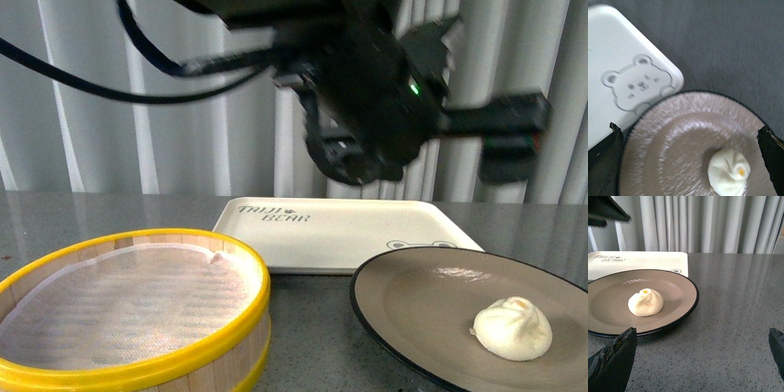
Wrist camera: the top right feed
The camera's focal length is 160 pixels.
Please say whether the bun near (728, 171) lies to the right of the robot's hand. Return a boolean. -> True
Which horizontal and vertical shift centers the end effector on the plate near (678, 143), in inches? No need to be exact. Write numbers in words. -> Left by zero inches, down by four inches.
In gripper-forward terms, how far away is the plate near (678, 143) from the tips, in inches? No need to be exact. Write numbers in words. -> Three inches.
Tell me the along-axis distance from the gripper's tips to the bun near (728, 171). Give it in inches. No need to be exact. Write numbers in words. -> Two inches.
